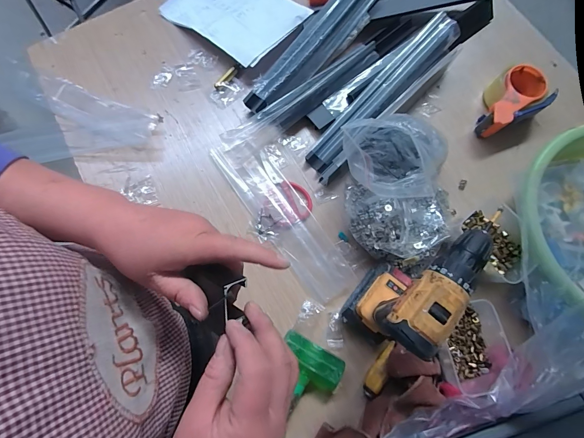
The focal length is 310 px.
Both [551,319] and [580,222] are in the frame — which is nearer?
[551,319]

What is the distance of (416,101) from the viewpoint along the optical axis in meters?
0.657

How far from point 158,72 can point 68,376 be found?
68.0 cm

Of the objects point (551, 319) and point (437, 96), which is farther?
point (437, 96)

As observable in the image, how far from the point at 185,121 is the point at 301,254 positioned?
38.1 centimetres

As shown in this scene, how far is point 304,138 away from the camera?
63.8 cm

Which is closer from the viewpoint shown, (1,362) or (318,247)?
(1,362)

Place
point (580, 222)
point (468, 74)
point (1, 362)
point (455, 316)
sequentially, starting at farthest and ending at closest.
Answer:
point (468, 74) > point (580, 222) > point (455, 316) > point (1, 362)

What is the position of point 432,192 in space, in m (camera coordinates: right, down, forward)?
(0.247, -0.046, 0.536)

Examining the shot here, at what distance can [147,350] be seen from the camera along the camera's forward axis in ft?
0.912

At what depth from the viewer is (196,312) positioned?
23.4 centimetres

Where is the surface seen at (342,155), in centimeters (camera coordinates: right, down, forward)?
(9.6, -12.0, 58.2)

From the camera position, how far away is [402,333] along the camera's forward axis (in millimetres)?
294

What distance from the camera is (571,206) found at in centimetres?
57.9

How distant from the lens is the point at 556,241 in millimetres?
550

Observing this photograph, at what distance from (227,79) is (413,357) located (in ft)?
2.099

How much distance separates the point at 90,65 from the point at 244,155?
44.9cm

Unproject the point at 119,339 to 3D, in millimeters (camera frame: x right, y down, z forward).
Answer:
(-141, 98, 250)

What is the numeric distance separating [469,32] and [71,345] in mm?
900

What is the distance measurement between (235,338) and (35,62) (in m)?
0.873

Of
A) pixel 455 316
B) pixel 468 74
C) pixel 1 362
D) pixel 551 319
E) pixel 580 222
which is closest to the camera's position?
pixel 1 362

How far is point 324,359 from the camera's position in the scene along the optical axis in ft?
1.602

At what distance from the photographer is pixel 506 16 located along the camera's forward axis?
716 millimetres
